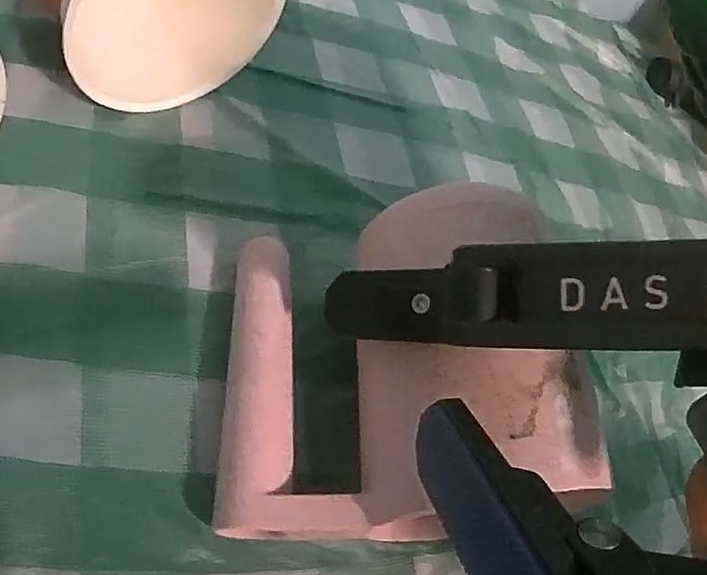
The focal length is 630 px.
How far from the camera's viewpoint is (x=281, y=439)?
0.172 meters

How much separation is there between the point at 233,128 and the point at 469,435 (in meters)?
0.176

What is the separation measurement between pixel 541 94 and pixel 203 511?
322 millimetres

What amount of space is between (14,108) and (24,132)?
1.2cm

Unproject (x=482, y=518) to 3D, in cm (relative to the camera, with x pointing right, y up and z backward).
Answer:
(2.2, -3.6, -9.2)

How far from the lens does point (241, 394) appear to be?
17.8 centimetres

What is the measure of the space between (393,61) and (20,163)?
8.00 inches

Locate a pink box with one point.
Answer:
(487, 409)

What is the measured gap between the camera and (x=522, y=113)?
35.0 centimetres

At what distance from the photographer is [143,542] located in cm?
15.6

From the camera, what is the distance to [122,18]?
0.714 feet

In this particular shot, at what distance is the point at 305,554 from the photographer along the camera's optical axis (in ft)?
0.582

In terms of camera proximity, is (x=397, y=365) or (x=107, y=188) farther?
(x=107, y=188)

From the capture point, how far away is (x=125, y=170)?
20.9cm

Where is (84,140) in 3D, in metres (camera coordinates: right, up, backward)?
(-0.096, 0.053, -0.206)

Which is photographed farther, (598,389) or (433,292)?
(598,389)

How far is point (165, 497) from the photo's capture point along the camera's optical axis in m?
0.165

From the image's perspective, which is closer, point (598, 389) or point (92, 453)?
point (92, 453)
